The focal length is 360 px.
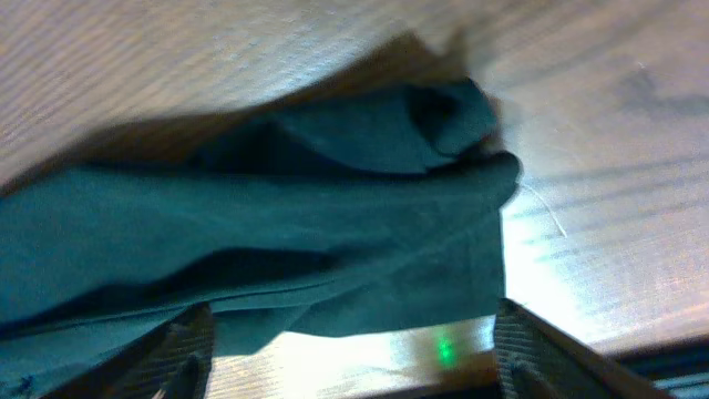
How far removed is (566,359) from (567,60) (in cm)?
13.5

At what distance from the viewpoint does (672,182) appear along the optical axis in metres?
0.178

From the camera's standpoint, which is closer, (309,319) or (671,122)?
(671,122)

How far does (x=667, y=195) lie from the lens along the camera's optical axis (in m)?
0.182

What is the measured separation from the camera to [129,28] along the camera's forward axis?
158 mm

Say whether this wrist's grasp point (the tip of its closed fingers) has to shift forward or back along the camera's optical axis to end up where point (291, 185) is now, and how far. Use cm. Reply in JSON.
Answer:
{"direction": "forward", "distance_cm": 7.3}

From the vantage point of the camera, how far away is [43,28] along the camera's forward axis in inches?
6.34

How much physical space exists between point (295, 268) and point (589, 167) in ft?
0.522

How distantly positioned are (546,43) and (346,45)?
0.276 ft

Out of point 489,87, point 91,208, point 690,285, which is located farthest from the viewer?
point 690,285

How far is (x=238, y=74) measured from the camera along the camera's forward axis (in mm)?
166

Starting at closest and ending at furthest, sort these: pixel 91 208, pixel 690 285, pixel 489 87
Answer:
pixel 489 87, pixel 91 208, pixel 690 285

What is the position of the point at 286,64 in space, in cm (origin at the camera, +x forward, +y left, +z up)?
(16.2, 2.9, 6.0)

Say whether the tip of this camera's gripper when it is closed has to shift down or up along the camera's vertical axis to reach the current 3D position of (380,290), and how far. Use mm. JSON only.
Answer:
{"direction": "down", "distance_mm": 20}

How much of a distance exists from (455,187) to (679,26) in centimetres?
10.7

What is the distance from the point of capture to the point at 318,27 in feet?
0.500

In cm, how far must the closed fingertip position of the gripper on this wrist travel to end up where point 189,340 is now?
3.9

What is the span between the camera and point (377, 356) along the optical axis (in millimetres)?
269

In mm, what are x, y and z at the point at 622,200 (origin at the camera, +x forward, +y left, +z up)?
(185, -141, -1)

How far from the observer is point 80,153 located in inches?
7.67

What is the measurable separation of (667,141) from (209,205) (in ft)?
0.721

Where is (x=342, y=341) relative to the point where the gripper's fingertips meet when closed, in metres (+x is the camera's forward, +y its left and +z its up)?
(0.168, 0.006, -0.071)

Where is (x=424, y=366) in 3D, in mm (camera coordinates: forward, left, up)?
(271, -56, -127)

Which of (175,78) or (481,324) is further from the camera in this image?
(481,324)

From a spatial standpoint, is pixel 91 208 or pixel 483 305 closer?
pixel 91 208

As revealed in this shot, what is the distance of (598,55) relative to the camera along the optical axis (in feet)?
0.492
